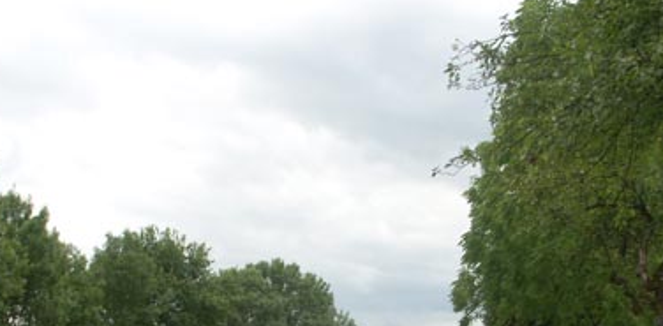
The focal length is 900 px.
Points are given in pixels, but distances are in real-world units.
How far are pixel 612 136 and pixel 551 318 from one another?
1691 centimetres

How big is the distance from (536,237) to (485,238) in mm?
4941

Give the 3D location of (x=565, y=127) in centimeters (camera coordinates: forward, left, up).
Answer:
(1050, -265, 39)

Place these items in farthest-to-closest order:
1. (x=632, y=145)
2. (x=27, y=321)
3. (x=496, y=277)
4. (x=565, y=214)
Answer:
(x=27, y=321) > (x=496, y=277) > (x=565, y=214) > (x=632, y=145)

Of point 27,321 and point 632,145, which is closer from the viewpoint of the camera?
point 632,145

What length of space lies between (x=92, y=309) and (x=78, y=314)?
1315 mm

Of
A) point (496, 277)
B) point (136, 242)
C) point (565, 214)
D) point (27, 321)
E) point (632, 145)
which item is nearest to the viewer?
point (632, 145)

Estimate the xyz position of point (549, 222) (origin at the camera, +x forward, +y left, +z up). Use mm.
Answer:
(18185, -4321, -1213)

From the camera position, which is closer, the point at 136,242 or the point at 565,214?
the point at 565,214

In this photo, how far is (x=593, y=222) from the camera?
63.7ft

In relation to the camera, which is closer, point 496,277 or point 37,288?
point 496,277

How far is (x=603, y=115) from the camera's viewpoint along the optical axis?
10.1m

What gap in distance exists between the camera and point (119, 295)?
57.7 meters

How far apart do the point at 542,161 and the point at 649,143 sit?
1.43 meters

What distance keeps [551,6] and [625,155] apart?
9.33 ft

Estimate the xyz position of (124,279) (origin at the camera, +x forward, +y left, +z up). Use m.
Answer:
(57.68, 13.49, -7.57)

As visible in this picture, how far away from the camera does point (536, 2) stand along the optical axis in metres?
16.6

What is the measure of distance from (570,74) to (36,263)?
4013 centimetres

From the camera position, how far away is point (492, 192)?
19.4 m

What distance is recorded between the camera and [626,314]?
2450 cm

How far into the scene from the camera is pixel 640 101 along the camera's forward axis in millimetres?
10266

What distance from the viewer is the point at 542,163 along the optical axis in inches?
493

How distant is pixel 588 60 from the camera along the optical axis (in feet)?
32.8
